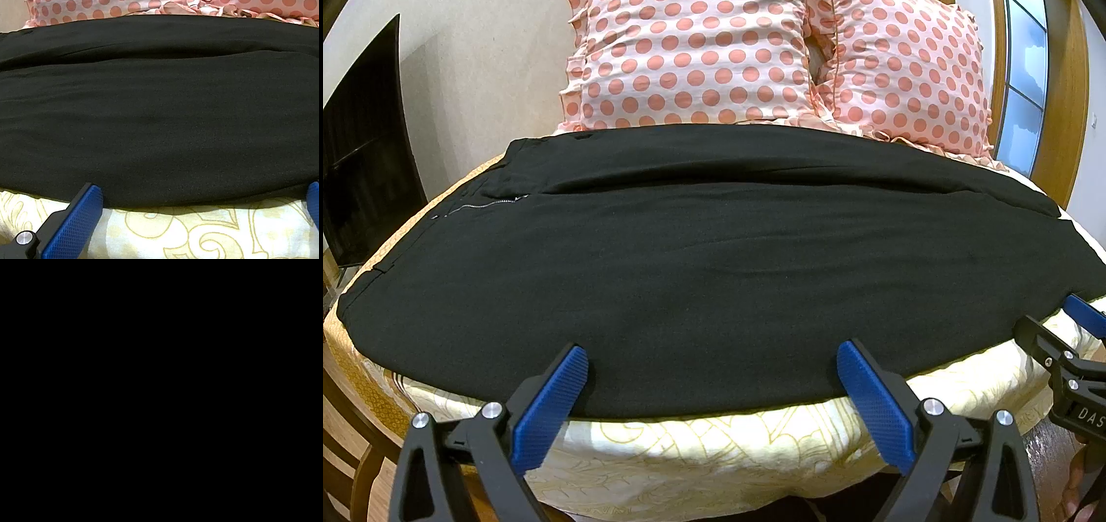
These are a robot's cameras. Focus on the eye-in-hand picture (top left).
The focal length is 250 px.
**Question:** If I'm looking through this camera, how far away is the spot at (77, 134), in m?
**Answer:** 0.159 m.

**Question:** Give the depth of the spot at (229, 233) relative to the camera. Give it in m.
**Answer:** 0.097 m.

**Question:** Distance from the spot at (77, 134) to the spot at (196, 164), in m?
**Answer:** 0.083 m.

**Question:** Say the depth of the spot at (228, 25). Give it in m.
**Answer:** 0.302 m.

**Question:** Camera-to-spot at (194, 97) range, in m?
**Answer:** 0.178 m.

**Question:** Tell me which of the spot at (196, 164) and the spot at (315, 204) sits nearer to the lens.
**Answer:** The spot at (315, 204).

